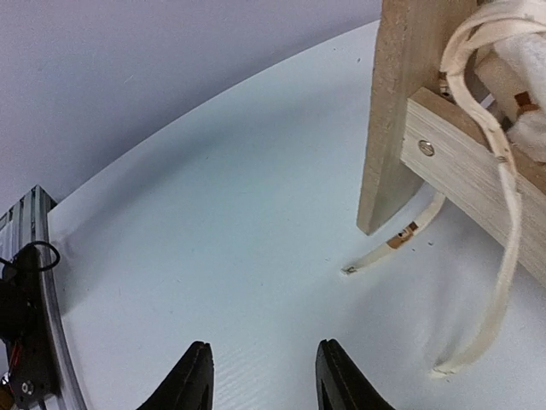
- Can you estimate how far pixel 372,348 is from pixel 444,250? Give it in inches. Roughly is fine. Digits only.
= 4
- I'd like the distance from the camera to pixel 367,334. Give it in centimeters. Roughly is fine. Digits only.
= 19
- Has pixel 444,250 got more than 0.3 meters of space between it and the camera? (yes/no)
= No.
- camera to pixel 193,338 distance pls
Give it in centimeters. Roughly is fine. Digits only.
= 22
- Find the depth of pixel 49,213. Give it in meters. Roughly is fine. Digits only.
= 0.35
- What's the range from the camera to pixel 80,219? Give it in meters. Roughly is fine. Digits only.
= 0.33
